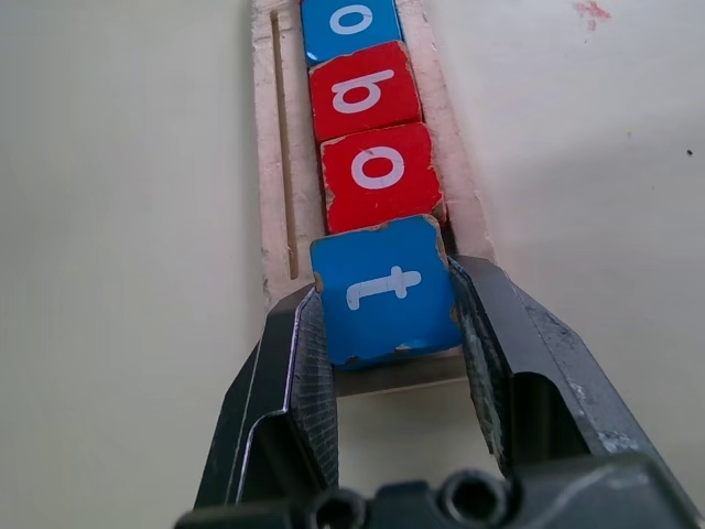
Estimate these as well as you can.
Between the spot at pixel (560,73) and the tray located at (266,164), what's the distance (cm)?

~9.3 cm.

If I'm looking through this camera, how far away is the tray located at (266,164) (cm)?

~12.3 cm.

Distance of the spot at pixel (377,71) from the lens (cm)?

~12.4 cm.

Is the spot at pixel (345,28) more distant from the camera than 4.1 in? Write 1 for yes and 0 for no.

1

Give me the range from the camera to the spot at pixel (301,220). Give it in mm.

~117 mm.

